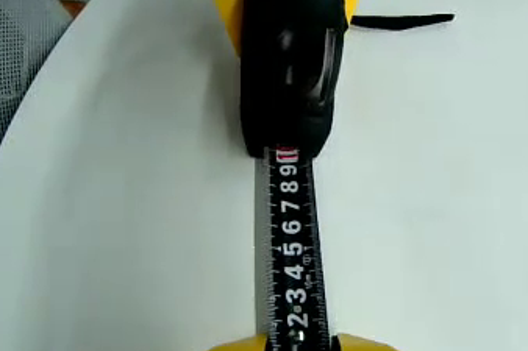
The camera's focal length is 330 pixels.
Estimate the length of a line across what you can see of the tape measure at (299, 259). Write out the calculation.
Real size ≈ 2.2 cm
Opposite edges: (267, 263), (321, 257)
Size in pixels = √((321 − 267)² + (263 − 257)²) = 54 px
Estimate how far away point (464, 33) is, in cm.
27.4
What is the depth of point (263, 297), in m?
0.134
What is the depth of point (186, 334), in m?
0.121
